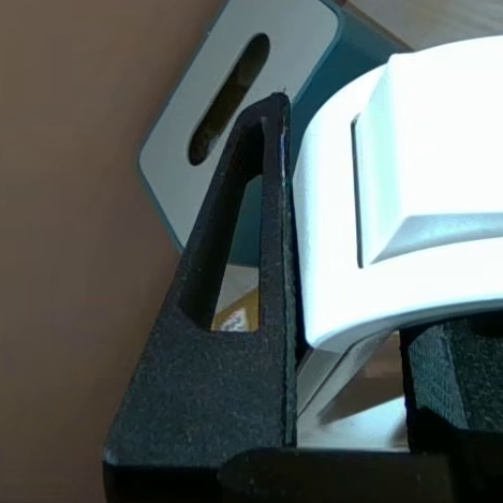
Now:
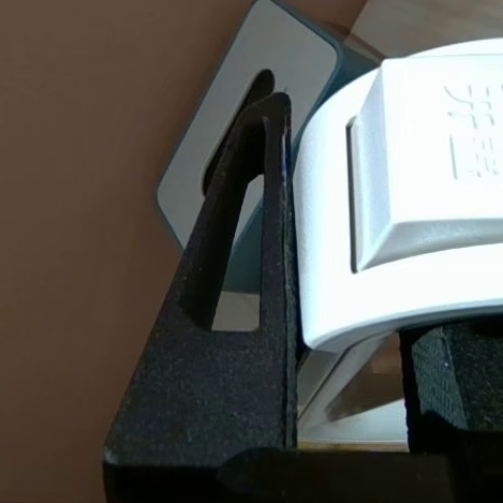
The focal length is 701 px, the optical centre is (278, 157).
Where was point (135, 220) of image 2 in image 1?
[114, 184]
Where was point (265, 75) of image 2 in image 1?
[260, 39]
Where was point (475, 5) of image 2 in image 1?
out of view
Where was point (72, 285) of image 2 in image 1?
[45, 249]
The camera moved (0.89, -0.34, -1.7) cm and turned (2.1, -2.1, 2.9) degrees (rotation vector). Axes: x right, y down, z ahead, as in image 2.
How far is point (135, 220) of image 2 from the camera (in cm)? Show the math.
Same point in image 1: (114, 184)
Lens distortion: small
Without the rotation = (114, 184) rotated by (-2.1, 2.1, -2.9) degrees = (143, 217)
Disparity in x = 143 - 135 = 8 px, too small to triangulate
Depth ≈ 52.2 cm
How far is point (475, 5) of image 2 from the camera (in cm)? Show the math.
Same point in image 1: out of view, so can't triangulate
Depth ≈ 44.5 cm
